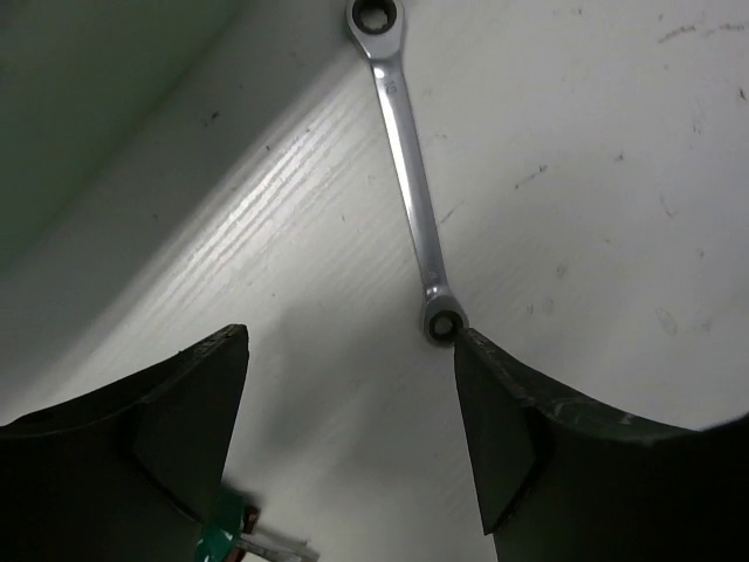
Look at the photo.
<question>Tell me the distance from the viewpoint to the silver ratchet wrench. Report lengths in inches. Roughly is fine. Say it as you would aloud.</question>
<answer>seven inches</answer>
